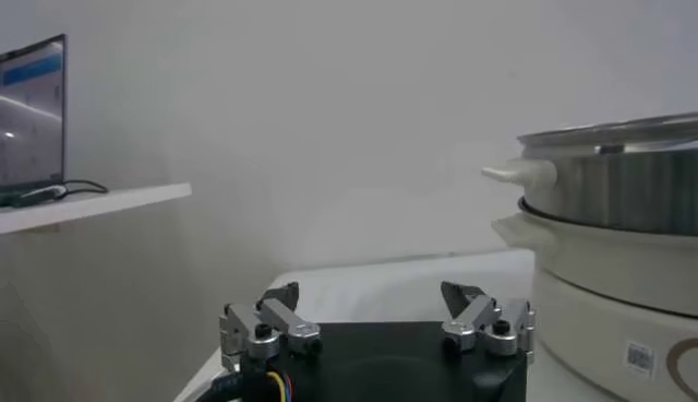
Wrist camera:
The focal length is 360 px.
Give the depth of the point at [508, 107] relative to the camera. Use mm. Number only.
647
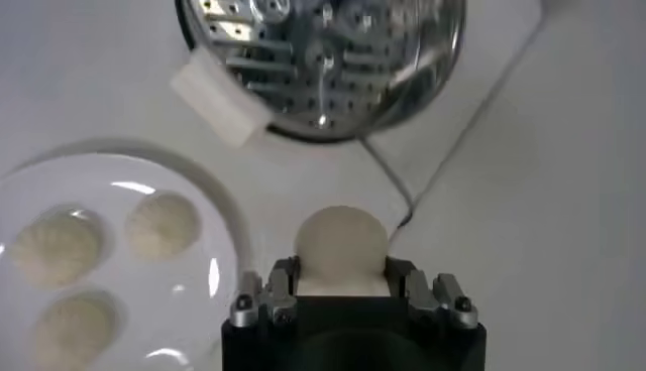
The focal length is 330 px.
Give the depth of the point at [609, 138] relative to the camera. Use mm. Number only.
652
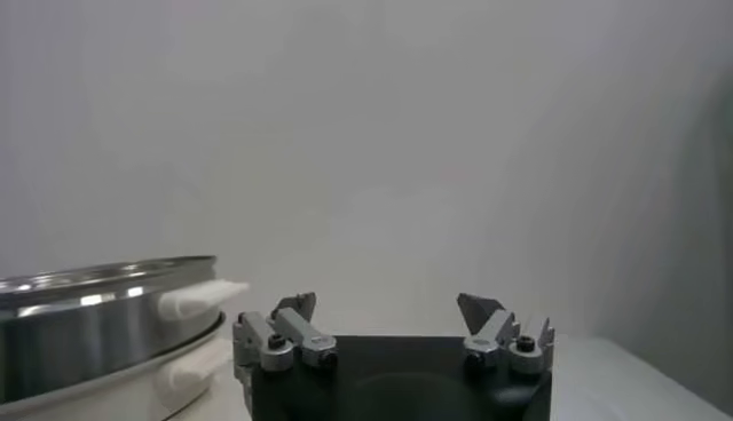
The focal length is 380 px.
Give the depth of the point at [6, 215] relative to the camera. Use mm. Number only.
633
